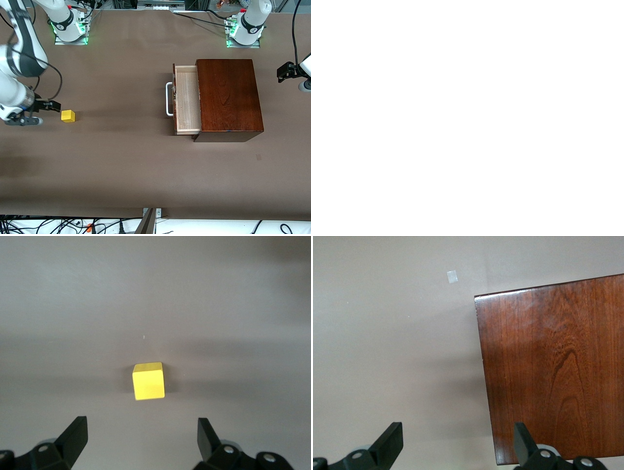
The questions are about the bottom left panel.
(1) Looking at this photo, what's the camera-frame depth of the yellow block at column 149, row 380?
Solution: 31.0 cm.
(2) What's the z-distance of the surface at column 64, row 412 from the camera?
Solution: 38.1 cm.
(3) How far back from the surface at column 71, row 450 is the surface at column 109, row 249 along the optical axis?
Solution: 18.4 cm.
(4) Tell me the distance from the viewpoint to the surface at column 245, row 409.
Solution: 36.9 cm.
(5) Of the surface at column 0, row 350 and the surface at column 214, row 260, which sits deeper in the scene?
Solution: The surface at column 0, row 350.
